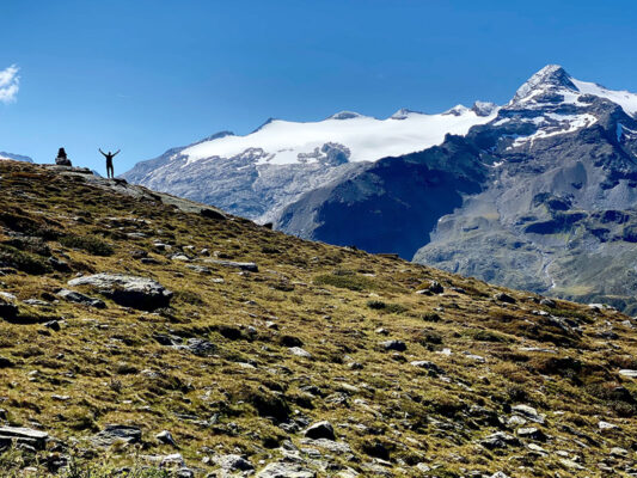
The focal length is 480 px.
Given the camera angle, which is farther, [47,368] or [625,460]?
[625,460]

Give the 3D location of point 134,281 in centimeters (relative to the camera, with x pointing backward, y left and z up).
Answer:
(-2483, 950, -220)

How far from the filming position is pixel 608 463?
17818mm

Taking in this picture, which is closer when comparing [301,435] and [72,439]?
[72,439]

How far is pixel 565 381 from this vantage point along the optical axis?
26511mm

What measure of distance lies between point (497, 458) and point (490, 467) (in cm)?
121

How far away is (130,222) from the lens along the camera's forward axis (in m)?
48.3

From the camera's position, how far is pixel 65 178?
217 ft

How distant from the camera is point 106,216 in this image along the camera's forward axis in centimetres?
4914

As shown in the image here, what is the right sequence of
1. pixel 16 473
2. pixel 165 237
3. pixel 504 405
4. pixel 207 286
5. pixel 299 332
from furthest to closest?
pixel 165 237 → pixel 207 286 → pixel 299 332 → pixel 504 405 → pixel 16 473

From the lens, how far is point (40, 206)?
4751cm

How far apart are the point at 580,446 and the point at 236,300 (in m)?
19.5

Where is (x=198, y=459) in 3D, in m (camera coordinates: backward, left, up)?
(-11.82, 2.94, -5.42)

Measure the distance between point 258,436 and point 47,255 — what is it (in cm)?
1924

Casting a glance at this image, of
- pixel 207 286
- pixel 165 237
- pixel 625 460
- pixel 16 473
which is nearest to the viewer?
pixel 16 473

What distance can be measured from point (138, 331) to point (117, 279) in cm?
640

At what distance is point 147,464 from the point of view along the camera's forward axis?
35.2ft

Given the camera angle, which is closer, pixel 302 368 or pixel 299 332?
pixel 302 368

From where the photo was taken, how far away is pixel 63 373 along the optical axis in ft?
47.0

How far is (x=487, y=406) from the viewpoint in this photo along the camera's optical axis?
20.8 meters

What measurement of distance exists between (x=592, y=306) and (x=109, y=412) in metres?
64.5

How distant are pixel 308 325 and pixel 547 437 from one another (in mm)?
13648

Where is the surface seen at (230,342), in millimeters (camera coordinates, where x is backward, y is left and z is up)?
(-21607, 3976, -4652)
